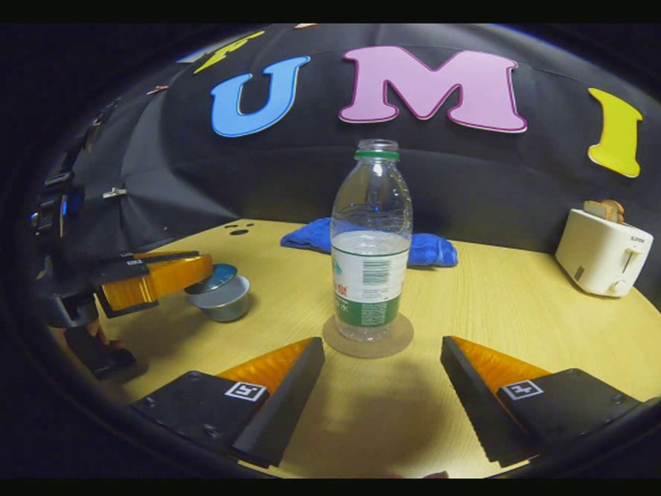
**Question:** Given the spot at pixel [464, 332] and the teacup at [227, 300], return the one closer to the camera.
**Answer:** the spot at pixel [464, 332]

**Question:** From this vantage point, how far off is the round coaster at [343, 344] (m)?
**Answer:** 0.208 m

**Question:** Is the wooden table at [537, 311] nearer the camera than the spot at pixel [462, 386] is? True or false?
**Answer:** false

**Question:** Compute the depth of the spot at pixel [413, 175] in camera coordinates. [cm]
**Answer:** 43.7 cm

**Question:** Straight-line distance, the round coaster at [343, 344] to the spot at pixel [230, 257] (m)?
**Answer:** 0.354 m

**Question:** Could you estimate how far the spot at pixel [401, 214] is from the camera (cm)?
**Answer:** 15.8 cm

